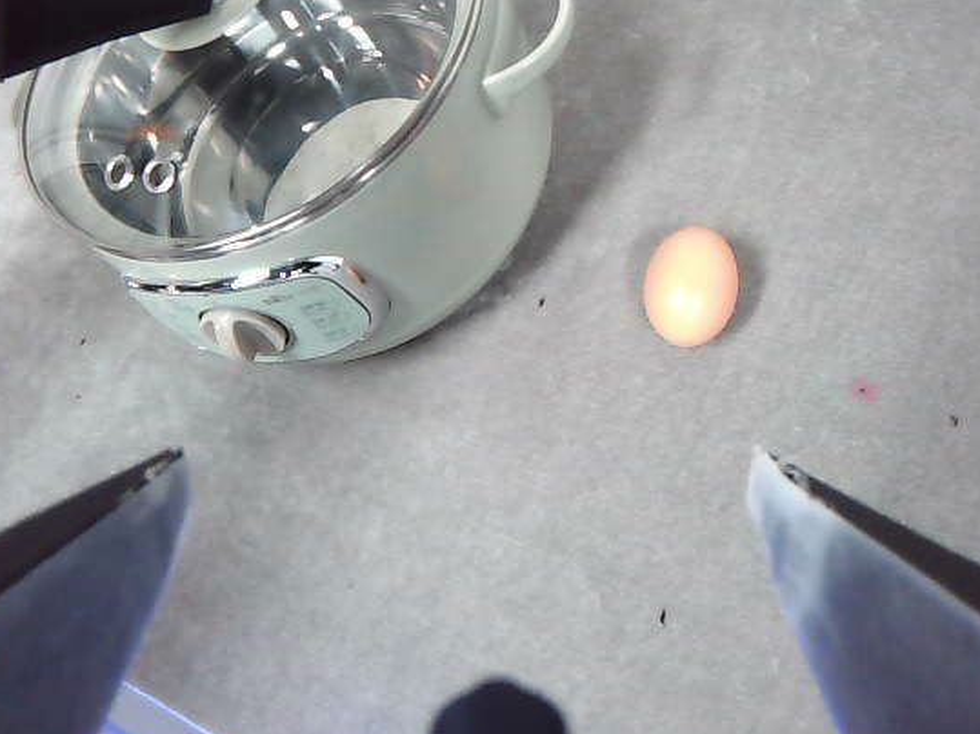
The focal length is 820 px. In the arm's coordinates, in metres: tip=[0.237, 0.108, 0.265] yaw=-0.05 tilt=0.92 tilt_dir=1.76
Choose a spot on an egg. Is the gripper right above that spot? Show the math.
Egg: at (690, 278)
Where the gripper would land: (657, 664)
Offset right in the image ≈ 0.034 m
Offset up in the image ≈ 0.156 m
Image right, in the arm's axes = (cos(yaw), sin(yaw)) = (cos(-0.05), sin(-0.05)) = (0.999, -0.050)
Image up, in the arm's axes = (-sin(yaw), cos(yaw)) = (0.050, 0.999)
Move = offset right * image right + offset up * image up = 0.034 * (0.999, -0.050) + 0.156 * (0.050, 0.999) = (0.042, 0.154) m
Target = tip + move = (0.237, 0.108) + (0.042, 0.154) = (0.279, 0.262) m
Distance to move = sqrt(0.042^2 + 0.154^2) = 0.160 m
Lined up (within 0.02 m)? 0.160 >= 0.02, so no
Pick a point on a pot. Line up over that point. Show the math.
Pot: at (302, 169)
Where the gripper would land: (657, 664)
Offset right in the image ≈ -0.184 m
Offset up in the image ≈ 0.277 m
Image right, in the arm's axes = (cos(yaw), sin(yaw)) = (cos(-0.05), sin(-0.05)) = (0.999, -0.050)
Image up, in the arm's axes = (-sin(yaw), cos(yaw)) = (0.050, 0.999)
Move = offset right * image right + offset up * image up = -0.184 * (0.999, -0.050) + 0.277 * (0.050, 0.999) = (-0.170, 0.286) m
Target = tip + move = (0.237, 0.108) + (-0.170, 0.286) = (0.067, 0.394) m
Distance to move = sqrt((-0.170)^2 + 0.286^2) = 0.333 m
Already lined up (within 0.02 m)? 0.333 >= 0.02, so no
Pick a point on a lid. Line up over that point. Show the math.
Lid: at (193, 138)
Where the gripper would land: (657, 664)
Offset right in the image ≈ -0.225 m
Offset up in the image ≈ 0.268 m
Image right, in the arm's axes = (cos(yaw), sin(yaw)) = (cos(-0.05), sin(-0.05)) = (0.999, -0.050)
Image up, in the arm's axes = (-sin(yaw), cos(yaw)) = (0.050, 0.999)
Move = offset right * image right + offset up * image up = -0.225 * (0.999, -0.050) + 0.268 * (0.050, 0.999) = (-0.211, 0.279) m
Target = tip + move = (0.237, 0.108) + (-0.211, 0.279) = (0.026, 0.387) m
Distance to move = sqrt((-0.211)^2 + 0.279^2) = 0.350 m
Already lined up (within 0.02 m)? 0.350 >= 0.02, so no
